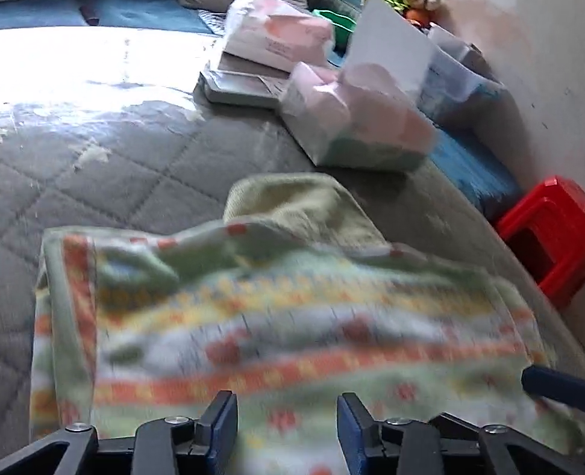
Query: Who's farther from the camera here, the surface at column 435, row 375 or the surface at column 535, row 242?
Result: surface at column 535, row 242
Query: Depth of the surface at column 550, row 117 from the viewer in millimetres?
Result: 1429
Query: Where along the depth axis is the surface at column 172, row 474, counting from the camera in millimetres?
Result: 73
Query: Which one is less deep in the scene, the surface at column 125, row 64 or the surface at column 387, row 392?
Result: surface at column 387, row 392
